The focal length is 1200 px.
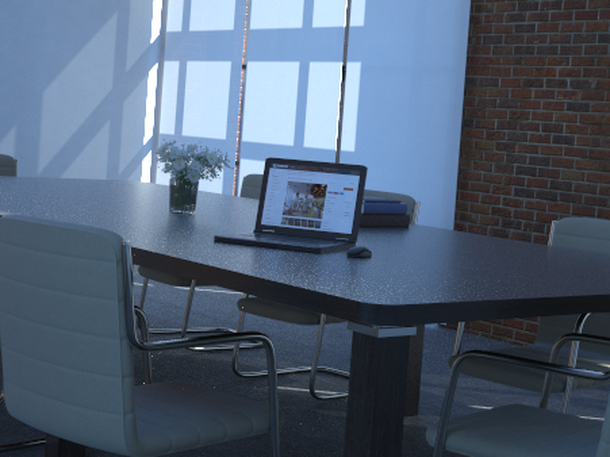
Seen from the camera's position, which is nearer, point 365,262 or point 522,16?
point 365,262

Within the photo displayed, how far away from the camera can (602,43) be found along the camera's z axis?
21.6 feet

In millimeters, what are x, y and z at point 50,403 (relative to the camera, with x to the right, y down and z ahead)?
(-645, 446, 3200)

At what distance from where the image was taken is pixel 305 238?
13.4 feet

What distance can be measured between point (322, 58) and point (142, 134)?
2453 mm

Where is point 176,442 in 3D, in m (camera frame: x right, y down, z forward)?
(-0.32, 0.55, 3.17)

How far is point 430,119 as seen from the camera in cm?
766

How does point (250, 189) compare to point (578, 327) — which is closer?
point (578, 327)

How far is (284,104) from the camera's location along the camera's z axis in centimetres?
897

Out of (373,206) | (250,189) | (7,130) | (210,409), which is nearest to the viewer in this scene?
(210,409)

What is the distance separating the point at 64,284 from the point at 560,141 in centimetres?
435

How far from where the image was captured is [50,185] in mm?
6343

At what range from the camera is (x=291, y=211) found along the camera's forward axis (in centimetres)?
418

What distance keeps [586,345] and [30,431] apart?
7.02 ft

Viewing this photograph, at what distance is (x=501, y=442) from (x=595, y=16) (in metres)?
4.01

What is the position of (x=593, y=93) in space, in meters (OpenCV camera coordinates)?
(1.63, -0.76, 6.66)

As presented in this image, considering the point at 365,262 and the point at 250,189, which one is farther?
the point at 250,189

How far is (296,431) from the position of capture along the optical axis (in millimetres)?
4831

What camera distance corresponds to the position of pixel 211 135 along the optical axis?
979cm

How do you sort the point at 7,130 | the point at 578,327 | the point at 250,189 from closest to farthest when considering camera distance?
the point at 578,327 < the point at 250,189 < the point at 7,130

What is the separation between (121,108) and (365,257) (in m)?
6.87

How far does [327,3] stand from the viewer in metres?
8.55

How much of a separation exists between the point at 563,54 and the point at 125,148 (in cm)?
468
